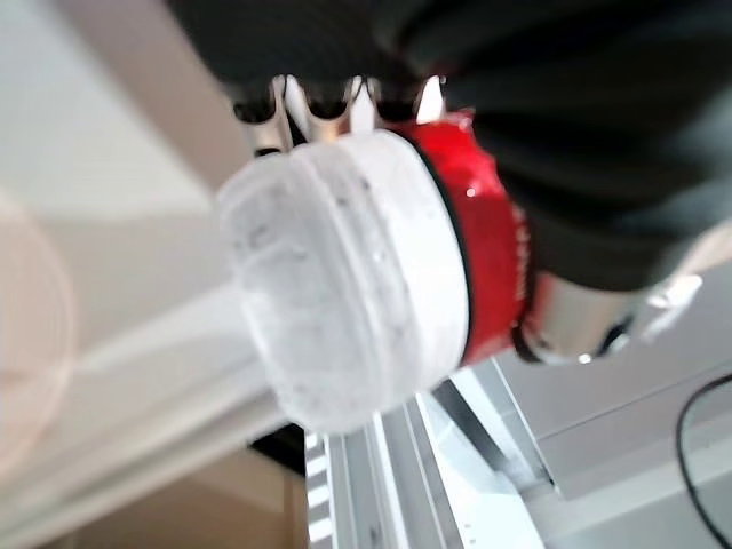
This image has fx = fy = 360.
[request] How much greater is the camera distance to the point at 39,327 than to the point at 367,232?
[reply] 19.8 centimetres
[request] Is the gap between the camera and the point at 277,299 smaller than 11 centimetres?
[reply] yep
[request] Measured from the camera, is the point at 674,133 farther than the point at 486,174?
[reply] nope
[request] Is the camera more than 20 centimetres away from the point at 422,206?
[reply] nope
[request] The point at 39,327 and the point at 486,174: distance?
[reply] 33.2 centimetres
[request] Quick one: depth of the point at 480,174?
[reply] 7.6 centimetres
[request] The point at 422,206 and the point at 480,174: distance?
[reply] 1.6 centimetres
